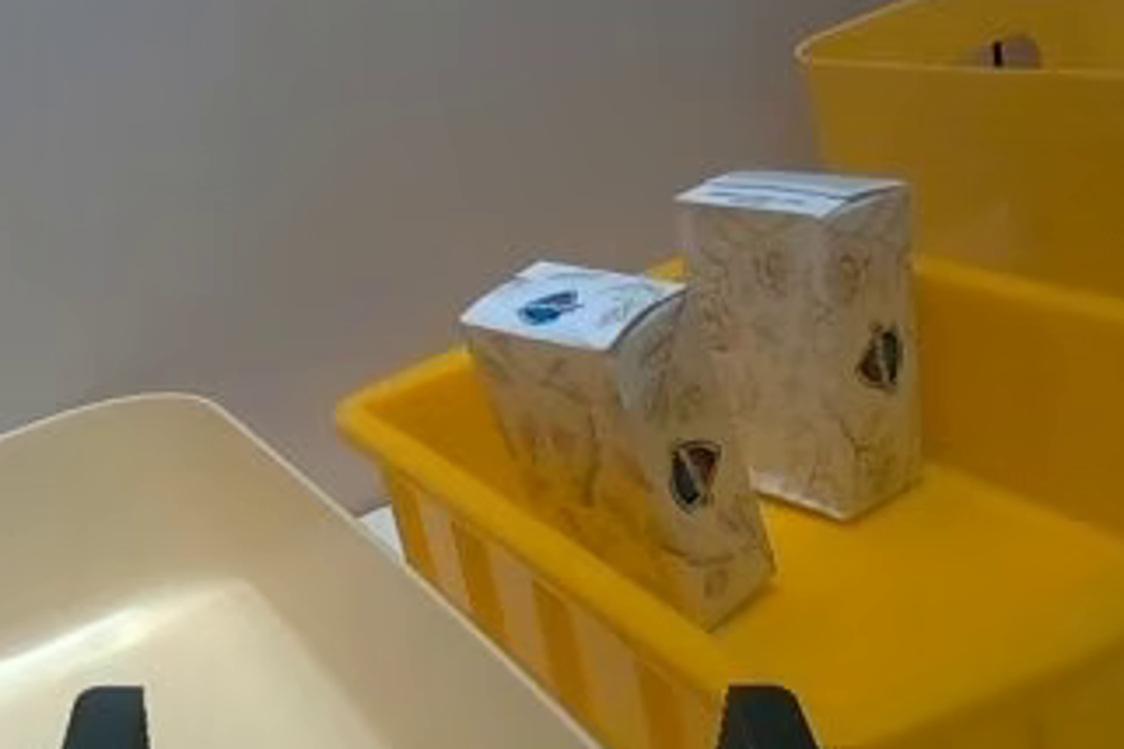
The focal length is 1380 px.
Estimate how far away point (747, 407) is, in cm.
44.1
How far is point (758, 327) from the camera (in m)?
0.42
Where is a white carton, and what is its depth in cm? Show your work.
Position in the image: (800, 257)
Edges: (792, 174), (809, 506)
Size in pixels = √((809 − 792)² + (506 − 174)²) = 332 px
True size ≈ 10.3 cm
Depth = focal length × true size ÷ size in pixels = 1380 × 10.3 ÷ 332 = 42.8 cm
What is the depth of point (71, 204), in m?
0.46
